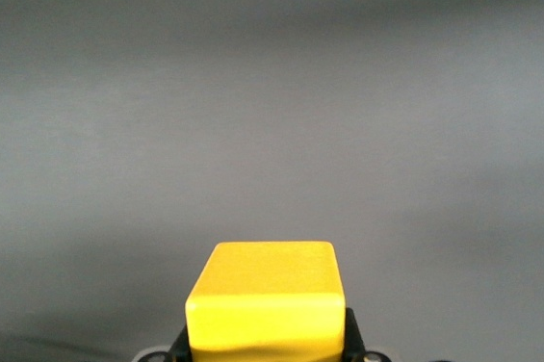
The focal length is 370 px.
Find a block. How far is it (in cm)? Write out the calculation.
Location: (265, 305)
Edge pixels: (189, 334), (343, 332)
Size in pixels = sqrt((343 - 189)^2 + (334 - 332)^2) = 154 px
Actual size: about 4.8 cm
Distance from the camera = focal length * actual size / size in pixels = 370 * 4.8 / 154 = 11.5 cm
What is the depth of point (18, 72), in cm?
39.4
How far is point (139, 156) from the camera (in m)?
0.409
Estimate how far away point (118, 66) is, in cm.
39.2
